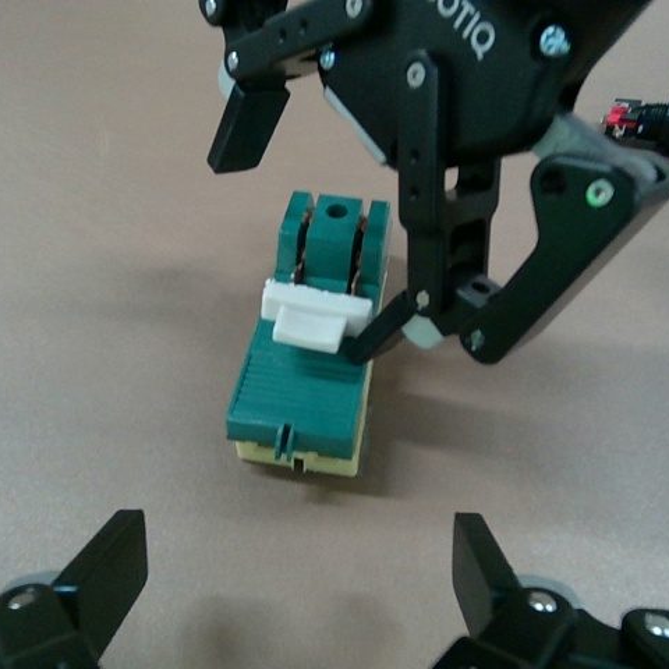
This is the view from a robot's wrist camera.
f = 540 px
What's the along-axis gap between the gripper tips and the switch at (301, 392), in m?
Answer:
Around 0.02 m to go.
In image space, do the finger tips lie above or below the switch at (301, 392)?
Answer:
In the photo, the finger tips are below the switch at (301, 392).
